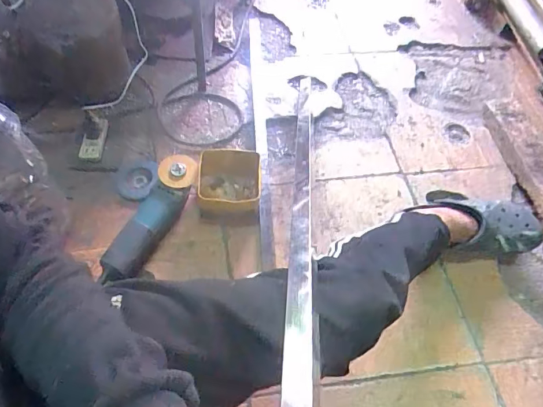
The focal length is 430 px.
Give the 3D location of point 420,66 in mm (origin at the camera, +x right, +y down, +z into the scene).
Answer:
(396, -368, 1197)

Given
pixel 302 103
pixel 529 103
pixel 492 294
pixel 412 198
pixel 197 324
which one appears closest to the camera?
pixel 197 324

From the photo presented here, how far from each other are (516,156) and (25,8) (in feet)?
3.478

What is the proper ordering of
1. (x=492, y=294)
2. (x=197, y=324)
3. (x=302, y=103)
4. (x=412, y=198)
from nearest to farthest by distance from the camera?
(x=197, y=324) < (x=492, y=294) < (x=412, y=198) < (x=302, y=103)

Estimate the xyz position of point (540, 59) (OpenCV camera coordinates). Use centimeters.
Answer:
(70.5, -37.8, 119.6)

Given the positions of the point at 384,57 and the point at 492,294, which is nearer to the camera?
the point at 492,294

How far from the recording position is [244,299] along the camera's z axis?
16.63 inches

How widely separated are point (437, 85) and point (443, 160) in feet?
0.810

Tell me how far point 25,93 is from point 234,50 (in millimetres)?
496

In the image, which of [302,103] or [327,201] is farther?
[302,103]

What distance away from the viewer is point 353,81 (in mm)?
1099

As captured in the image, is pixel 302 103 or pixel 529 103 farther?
pixel 529 103

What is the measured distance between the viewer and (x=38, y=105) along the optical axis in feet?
2.844

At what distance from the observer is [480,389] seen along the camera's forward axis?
28.75 inches

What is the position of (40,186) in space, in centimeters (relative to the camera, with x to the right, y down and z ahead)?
(-35.9, -2.7, 65.1)

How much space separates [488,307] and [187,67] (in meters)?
0.822

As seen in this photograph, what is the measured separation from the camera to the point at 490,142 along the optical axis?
1053mm

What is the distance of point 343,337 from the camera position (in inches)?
17.70

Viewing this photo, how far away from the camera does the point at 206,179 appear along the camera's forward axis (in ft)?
2.820

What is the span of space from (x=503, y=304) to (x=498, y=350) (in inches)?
3.73

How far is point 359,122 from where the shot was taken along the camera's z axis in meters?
1.047

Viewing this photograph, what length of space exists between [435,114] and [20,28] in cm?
93.6

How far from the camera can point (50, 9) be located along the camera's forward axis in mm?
757
